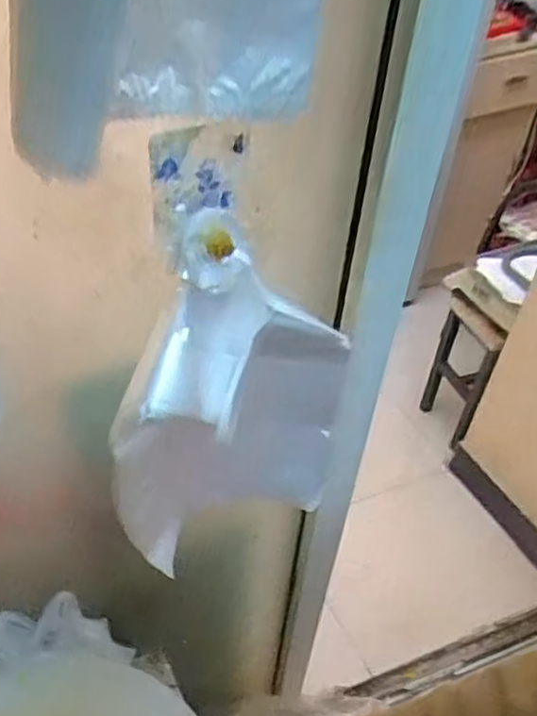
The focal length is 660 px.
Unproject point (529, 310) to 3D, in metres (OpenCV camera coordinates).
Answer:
(0.648, -0.073, 1.861)

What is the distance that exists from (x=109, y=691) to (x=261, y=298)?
1.581 ft

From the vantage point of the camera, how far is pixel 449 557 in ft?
6.023

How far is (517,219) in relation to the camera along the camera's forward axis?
2320 millimetres

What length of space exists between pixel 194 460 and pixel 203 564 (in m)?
0.297

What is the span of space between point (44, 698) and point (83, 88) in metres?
0.608

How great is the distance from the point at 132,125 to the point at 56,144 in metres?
0.055

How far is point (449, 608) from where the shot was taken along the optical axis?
5.789ft

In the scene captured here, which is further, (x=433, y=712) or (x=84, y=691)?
(x=84, y=691)

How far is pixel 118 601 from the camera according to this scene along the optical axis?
0.953 meters

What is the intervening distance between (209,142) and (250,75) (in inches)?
2.01

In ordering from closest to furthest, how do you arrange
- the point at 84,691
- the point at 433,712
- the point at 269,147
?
the point at 433,712 → the point at 269,147 → the point at 84,691

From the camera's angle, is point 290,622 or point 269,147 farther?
point 290,622

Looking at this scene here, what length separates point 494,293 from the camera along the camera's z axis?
191.6 cm

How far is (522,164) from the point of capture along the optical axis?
2.755 metres

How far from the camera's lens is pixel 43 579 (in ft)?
2.432

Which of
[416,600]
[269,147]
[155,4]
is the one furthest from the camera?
[416,600]

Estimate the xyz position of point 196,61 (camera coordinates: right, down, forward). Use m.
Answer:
(-0.048, -0.168, 0.476)

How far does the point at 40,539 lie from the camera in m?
0.702

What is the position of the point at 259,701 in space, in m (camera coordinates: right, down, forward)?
(-0.009, 0.641, 1.111)

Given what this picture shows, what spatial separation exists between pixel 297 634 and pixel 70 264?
31.44 inches

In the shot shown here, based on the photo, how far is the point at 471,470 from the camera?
2021 mm
